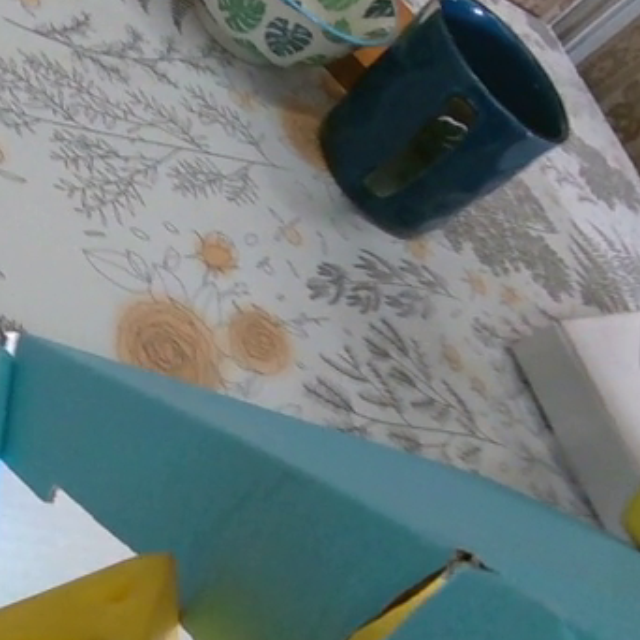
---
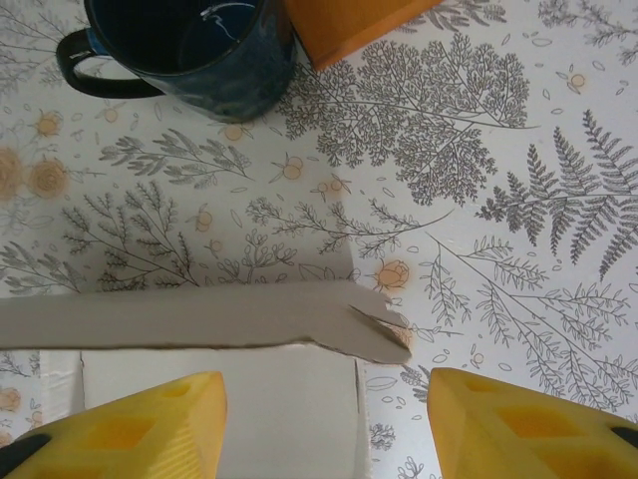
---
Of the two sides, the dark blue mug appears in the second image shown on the left.
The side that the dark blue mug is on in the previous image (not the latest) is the right.
